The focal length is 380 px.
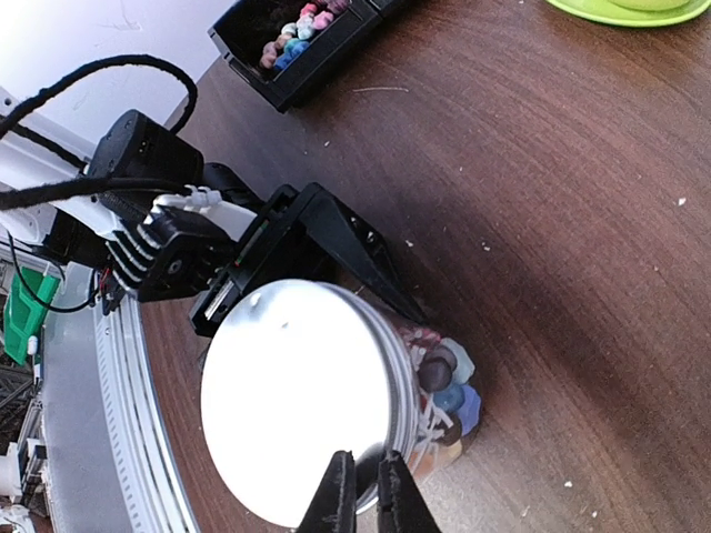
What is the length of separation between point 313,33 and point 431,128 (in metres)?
0.221

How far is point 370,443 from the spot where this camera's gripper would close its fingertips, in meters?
0.006

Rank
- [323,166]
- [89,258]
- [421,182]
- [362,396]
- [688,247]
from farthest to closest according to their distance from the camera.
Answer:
[89,258], [323,166], [421,182], [688,247], [362,396]

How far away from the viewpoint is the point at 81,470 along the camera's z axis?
0.394 meters

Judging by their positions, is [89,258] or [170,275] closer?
[170,275]

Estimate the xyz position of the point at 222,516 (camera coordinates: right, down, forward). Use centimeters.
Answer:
(-11.0, 20.1, 23.9)

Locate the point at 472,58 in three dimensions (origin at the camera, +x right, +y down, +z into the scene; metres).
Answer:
(0.082, -0.151, 0.241)

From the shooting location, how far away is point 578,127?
186 millimetres

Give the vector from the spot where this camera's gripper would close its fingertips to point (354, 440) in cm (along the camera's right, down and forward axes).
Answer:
(-0.3, -0.5, 0.6)

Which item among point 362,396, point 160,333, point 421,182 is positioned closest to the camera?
point 362,396

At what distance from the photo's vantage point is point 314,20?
1.132ft

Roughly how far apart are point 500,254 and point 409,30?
22.4 centimetres

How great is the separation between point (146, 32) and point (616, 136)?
0.643 metres

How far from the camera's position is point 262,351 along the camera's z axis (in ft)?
0.410

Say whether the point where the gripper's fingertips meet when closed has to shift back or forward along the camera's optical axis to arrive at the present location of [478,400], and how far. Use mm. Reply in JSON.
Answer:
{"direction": "forward", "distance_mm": 77}

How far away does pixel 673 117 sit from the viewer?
15.3 cm

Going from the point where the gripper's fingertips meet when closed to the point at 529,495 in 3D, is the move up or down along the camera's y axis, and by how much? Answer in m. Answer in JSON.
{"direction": "down", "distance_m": 0.057}

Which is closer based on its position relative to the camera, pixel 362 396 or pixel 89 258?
pixel 362 396

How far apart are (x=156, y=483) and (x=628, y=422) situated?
0.390m

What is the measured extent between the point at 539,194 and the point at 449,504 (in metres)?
0.173

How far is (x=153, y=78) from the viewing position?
1.708ft

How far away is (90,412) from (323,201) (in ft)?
1.599

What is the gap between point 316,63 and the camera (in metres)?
0.285

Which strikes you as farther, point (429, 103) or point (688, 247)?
point (429, 103)

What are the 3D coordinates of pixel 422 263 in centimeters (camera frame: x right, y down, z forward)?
(3.6, 0.0, 21.7)

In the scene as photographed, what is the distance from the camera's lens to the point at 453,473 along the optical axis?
0.169 m

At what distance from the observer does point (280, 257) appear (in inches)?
7.57
